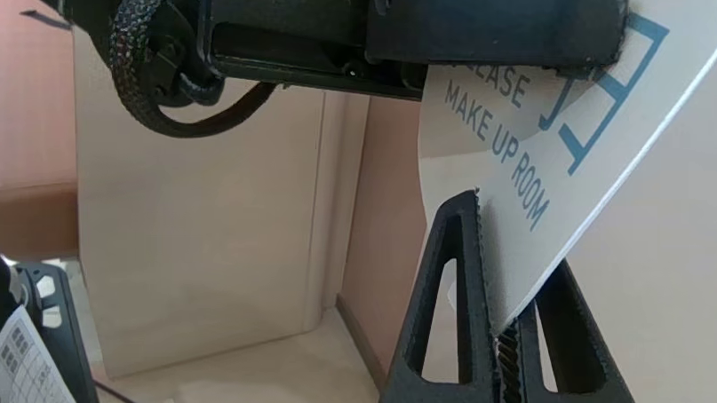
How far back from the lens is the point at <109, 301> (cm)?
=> 102.4 cm
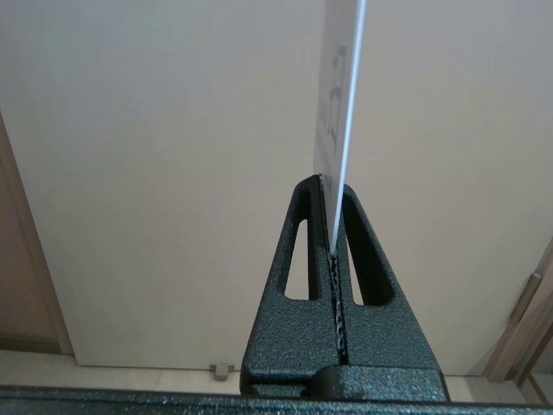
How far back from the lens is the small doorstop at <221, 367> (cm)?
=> 82.4 cm
